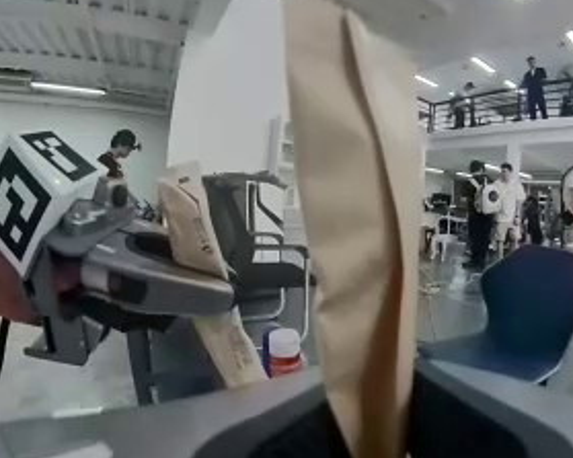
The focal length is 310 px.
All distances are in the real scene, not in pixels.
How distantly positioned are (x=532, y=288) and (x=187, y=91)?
311.8 cm

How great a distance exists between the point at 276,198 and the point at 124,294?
2627 mm

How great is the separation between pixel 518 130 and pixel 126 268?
654.6 centimetres

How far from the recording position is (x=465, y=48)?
5.621 m

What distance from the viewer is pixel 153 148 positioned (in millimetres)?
5428

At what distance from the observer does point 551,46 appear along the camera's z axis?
4.467 m

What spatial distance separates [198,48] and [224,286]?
3206mm

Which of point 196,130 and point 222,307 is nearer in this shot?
point 222,307

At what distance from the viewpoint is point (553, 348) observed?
762mm

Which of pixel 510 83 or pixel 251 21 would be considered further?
pixel 510 83

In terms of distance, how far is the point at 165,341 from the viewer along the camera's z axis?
1776 mm

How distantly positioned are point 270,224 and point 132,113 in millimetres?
3938

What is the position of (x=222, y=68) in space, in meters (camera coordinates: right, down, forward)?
(-0.775, -1.707, 3.277)

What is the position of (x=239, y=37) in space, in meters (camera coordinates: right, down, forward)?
(-0.667, -2.165, 3.365)

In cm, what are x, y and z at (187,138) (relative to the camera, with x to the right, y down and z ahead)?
(-95.6, -82.7, 298.0)

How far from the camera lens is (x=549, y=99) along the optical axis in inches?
171.25

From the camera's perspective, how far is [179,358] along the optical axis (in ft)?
5.247

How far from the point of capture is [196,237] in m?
0.231

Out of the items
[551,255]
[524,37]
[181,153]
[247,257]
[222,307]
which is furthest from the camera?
[524,37]

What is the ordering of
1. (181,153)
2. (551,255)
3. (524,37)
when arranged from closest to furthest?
(551,255) < (181,153) < (524,37)

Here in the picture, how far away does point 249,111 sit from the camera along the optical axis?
11.931 ft

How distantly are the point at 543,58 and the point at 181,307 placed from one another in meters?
8.347

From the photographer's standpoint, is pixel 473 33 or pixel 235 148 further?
pixel 473 33
